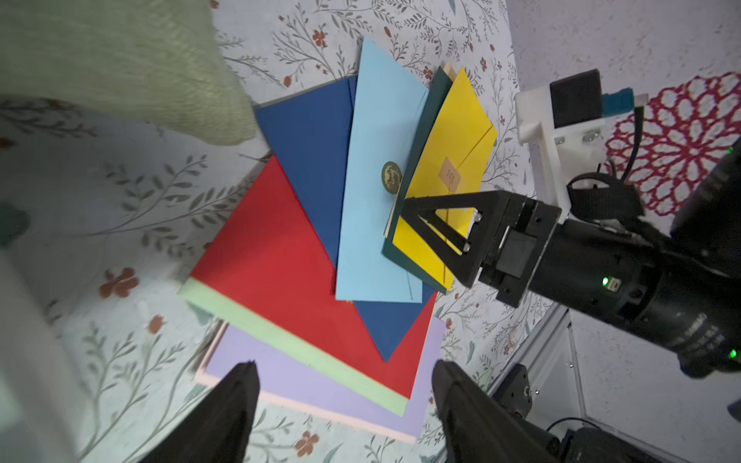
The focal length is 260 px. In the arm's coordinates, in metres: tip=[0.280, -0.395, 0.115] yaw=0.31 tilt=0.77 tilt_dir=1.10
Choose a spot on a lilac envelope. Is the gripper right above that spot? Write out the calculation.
Lilac envelope: pixel (301, 384)
Where the gripper would land: (270, 314)
Error right in the picture: about 0.025 m
Error up in the picture: about -0.051 m
Picture right, in the arm's axes = (cos(yaw), sin(yaw)) = (cos(0.31), sin(0.31)) = (0.952, 0.305)
Picture up, in the arm's axes = (-sin(yaw), cos(yaw)) = (-0.305, 0.952)
Move = error right * picture right + error up * picture up = 0.025 * (0.952, 0.305) + (-0.051) * (-0.305, 0.952) = (0.039, -0.041) m
New position = tip + move = (0.280, -0.395) + (0.039, -0.041) = (0.319, -0.436) m
Distance to move = sqrt(0.039^2 + (-0.041)^2) = 0.057 m
Lined up (within 0.02 m)? 0.057 >= 0.02, so no
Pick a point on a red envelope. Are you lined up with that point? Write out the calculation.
Red envelope: pixel (288, 261)
Where the gripper would land: (270, 314)
Error right in the picture: about 0.013 m
Error up in the picture: about 0.034 m
Picture right, in the arm's axes = (cos(yaw), sin(yaw)) = (cos(0.31), sin(0.31)) = (0.952, 0.305)
Picture up, in the arm's axes = (-sin(yaw), cos(yaw)) = (-0.305, 0.952)
Move = error right * picture right + error up * picture up = 0.013 * (0.952, 0.305) + 0.034 * (-0.305, 0.952) = (0.002, 0.036) m
New position = tip + move = (0.280, -0.395) + (0.002, 0.036) = (0.282, -0.359) m
Distance to move = sqrt(0.002^2 + 0.036^2) = 0.036 m
Lined up (within 0.02 m)? 0.036 >= 0.02, so no
